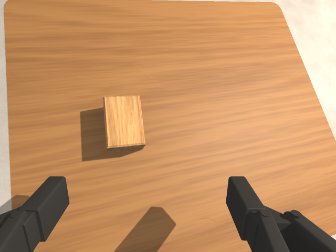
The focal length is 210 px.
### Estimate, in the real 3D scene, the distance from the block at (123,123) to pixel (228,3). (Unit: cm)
20.7 centimetres

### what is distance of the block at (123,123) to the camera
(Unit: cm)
16.5 centimetres

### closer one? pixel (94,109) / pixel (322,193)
Pixel (94,109)

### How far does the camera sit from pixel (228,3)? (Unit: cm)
26.3 centimetres

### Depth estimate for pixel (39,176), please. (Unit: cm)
16.3 centimetres

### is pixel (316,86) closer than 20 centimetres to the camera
No

